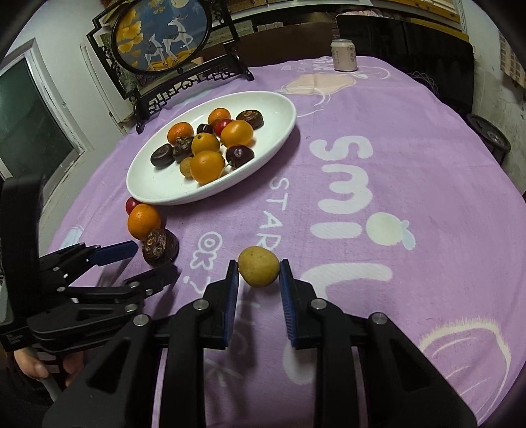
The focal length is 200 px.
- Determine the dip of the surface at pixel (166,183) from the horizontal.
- approx. 4 degrees
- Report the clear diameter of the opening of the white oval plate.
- approx. 9.7in
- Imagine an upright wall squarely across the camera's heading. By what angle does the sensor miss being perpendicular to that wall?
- approx. 41 degrees
